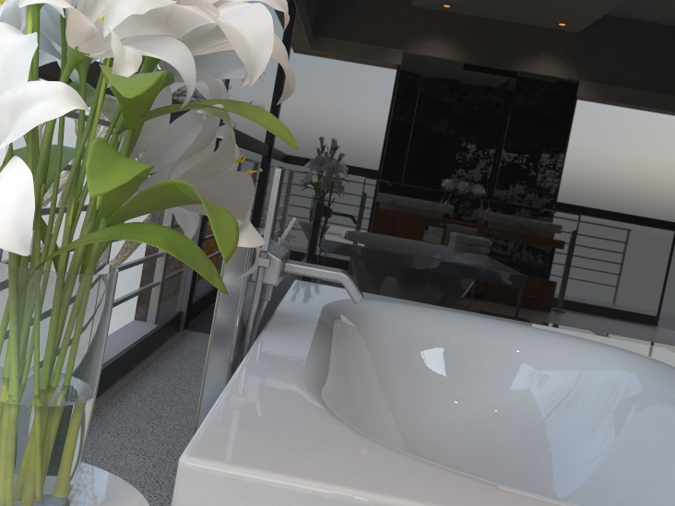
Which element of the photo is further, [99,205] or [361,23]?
[361,23]

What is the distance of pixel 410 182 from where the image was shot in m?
4.08

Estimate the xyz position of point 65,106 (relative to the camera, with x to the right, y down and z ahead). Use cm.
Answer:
(-21, -11, 62)

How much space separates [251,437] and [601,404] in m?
1.75

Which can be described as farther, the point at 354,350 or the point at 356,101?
the point at 356,101

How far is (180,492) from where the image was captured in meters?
1.01

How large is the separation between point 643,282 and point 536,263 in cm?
52

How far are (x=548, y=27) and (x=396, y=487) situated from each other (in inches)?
134

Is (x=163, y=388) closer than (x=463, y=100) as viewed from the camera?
Yes

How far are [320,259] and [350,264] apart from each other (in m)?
0.15

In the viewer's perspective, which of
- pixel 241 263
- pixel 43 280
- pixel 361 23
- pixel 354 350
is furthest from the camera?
pixel 361 23

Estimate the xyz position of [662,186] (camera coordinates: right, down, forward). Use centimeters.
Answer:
(157, -32, 405)

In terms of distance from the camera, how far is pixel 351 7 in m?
4.02

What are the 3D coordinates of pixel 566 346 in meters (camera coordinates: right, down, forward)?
(0.75, 0.31, 2.75)

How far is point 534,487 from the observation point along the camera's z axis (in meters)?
2.53

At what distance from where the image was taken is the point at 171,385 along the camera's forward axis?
10.2ft

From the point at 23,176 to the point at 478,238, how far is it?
3592 millimetres

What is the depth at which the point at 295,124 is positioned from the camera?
160 inches

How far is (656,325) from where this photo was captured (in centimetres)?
411

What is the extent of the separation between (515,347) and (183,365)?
56.2 inches

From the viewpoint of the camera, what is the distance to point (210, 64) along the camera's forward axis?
89 centimetres

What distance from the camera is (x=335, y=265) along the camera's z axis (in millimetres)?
4120

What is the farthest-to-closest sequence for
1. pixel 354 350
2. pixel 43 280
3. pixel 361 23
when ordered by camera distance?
1. pixel 361 23
2. pixel 354 350
3. pixel 43 280
